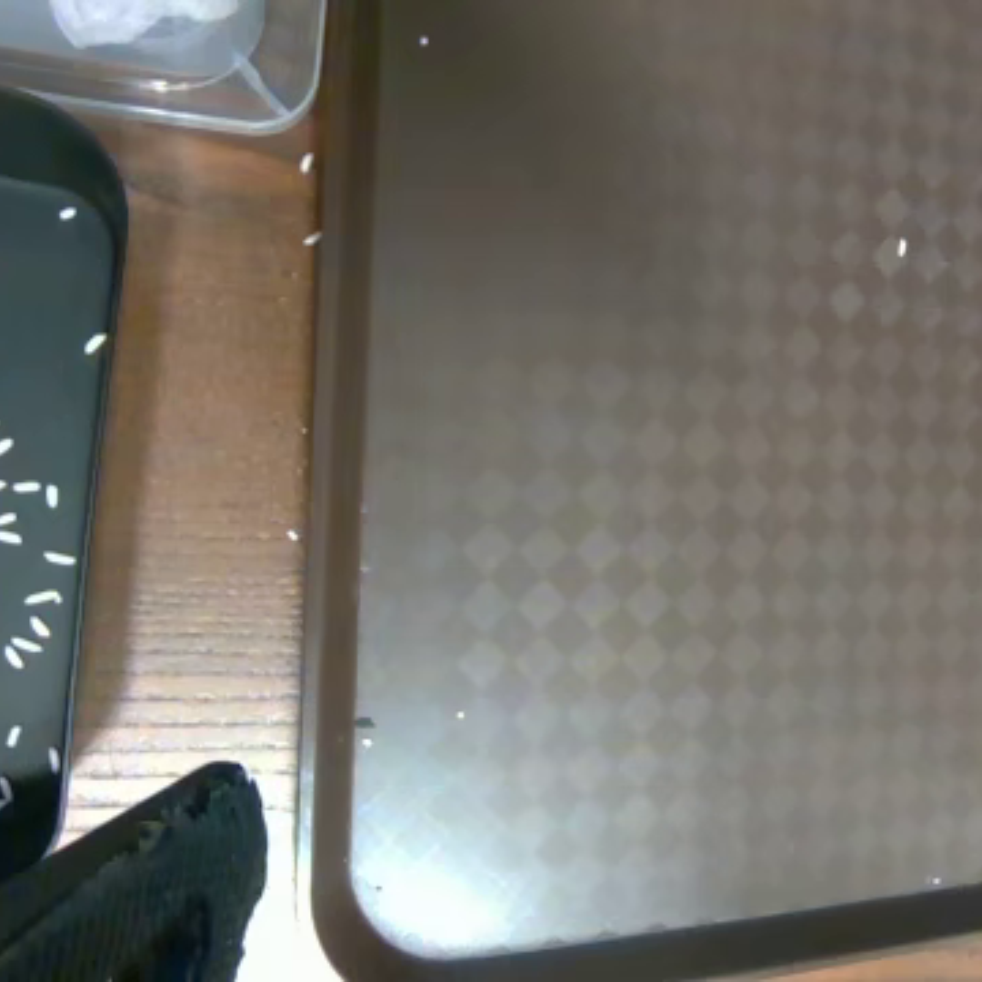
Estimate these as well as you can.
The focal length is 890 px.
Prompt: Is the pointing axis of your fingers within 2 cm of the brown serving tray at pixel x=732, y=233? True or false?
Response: False

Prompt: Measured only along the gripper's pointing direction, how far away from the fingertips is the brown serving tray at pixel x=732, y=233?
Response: 23.5 cm

